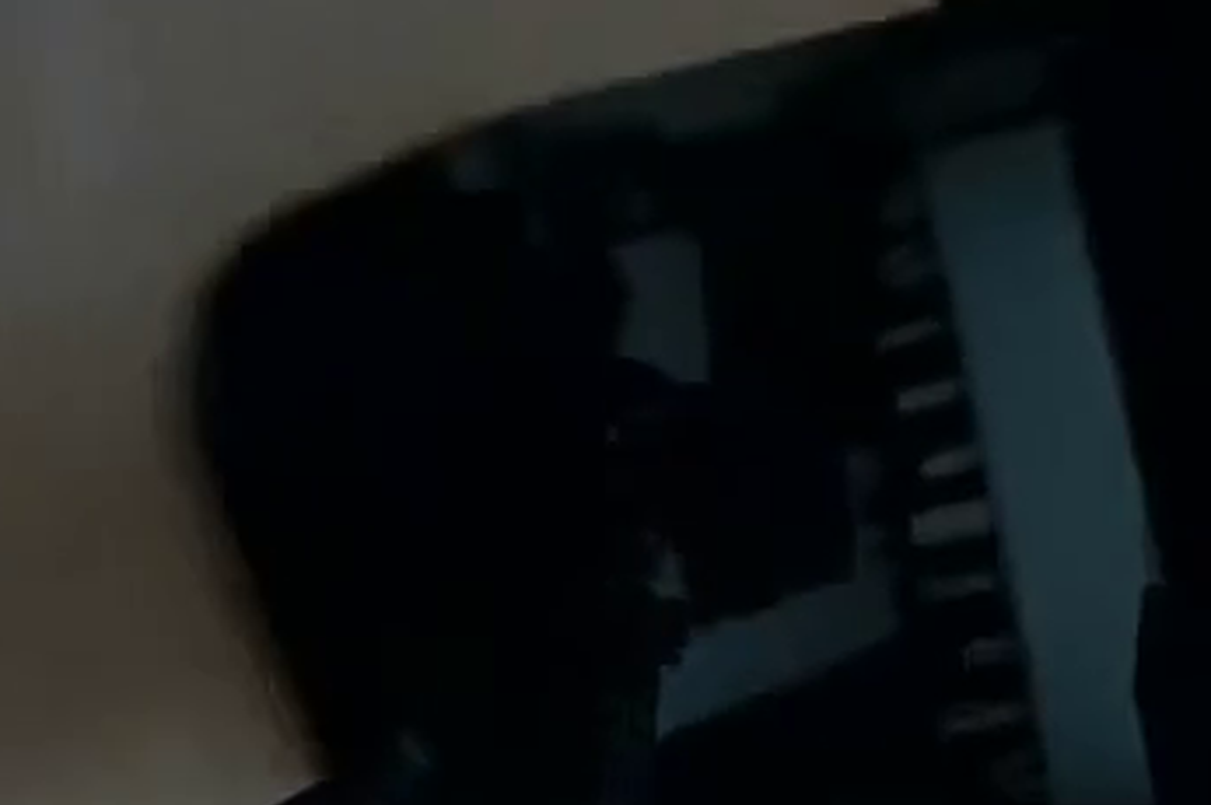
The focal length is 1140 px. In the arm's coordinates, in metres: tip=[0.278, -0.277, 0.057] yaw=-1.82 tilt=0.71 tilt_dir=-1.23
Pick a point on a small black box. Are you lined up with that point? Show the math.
Small black box: pixel (708, 463)
Spot straight below the gripper: (735, 598)
Offset right in the image ≈ -0.004 m
Offset up in the image ≈ 0.016 m
Image right, in the arm's axes = (cos(yaw), sin(yaw)) = (cos(-1.82), sin(-1.82)) = (-0.247, -0.969)
Image up, in the arm's axes = (-sin(yaw), cos(yaw)) = (0.969, -0.247)
Move = offset right × image right + offset up × image up = -0.004 × (-0.247, -0.969) + 0.016 × (0.969, -0.247) = (0.016, 0.000) m
New position = tip + move = (0.278, -0.277) + (0.016, 0.000) = (0.294, -0.277) m
Distance to move = √(0.016² + 0.000²) = 0.016 m
Lined up (within 0.02 m)? 0.016 < 0.02, so yes
